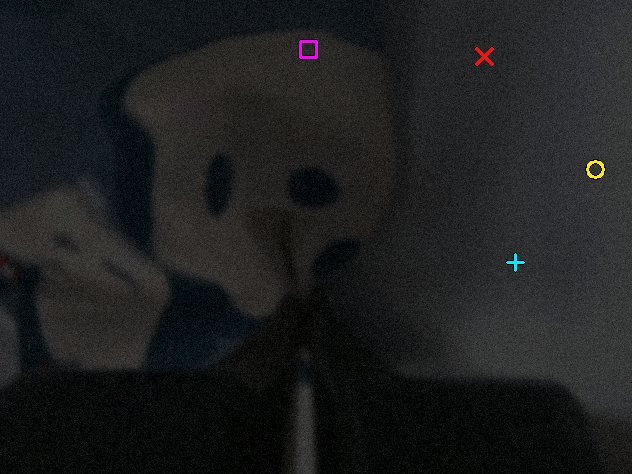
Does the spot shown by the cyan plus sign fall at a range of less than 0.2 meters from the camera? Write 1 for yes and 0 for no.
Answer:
1
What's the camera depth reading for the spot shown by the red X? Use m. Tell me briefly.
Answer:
Close to 0.088 meters.
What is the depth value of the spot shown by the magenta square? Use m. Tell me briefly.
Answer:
0.101 meters from the camera.
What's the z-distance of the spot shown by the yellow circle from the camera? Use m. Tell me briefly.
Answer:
About 0.091 meters.
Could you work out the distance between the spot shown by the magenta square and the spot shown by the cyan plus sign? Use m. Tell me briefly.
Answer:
It's about 0.084 meters.
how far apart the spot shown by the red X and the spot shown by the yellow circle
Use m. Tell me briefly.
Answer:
Roughly 0.038 meters.
